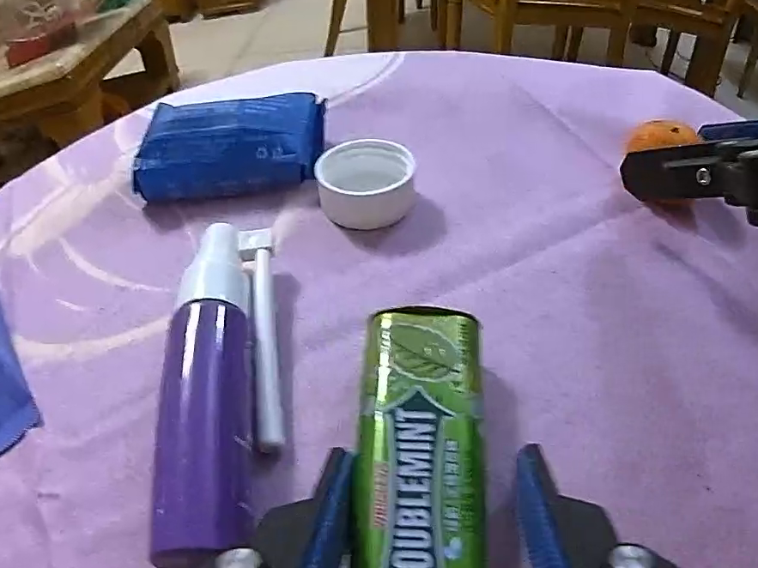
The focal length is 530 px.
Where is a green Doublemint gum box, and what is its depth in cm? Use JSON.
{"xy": [420, 472], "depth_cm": 11.1}
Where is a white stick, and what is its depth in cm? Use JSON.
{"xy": [266, 351], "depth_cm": 14.6}
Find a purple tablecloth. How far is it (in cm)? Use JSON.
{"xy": [664, 360], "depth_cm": 15.9}
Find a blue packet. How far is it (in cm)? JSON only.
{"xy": [229, 155], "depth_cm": 19.3}
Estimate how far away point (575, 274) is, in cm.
18.2
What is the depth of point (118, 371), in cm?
14.8
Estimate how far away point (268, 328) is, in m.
0.150
